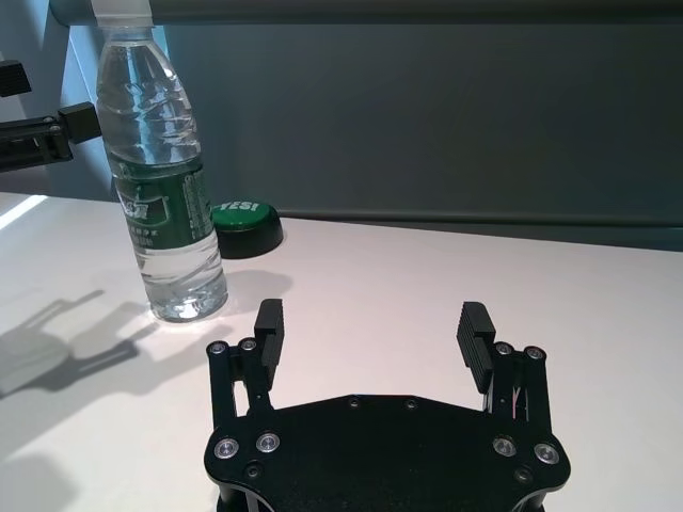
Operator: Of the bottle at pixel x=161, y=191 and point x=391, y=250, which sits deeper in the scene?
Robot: It would be point x=391, y=250.
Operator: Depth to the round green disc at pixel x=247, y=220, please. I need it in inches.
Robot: It's roughly 16.5 inches from the lens.
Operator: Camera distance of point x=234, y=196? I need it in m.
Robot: 1.056 metres or so.
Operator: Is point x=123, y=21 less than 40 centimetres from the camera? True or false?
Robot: True.
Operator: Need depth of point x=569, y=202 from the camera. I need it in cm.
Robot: I'd estimate 99.1 centimetres.
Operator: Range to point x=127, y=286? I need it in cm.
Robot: Roughly 38.0 centimetres from the viewpoint.
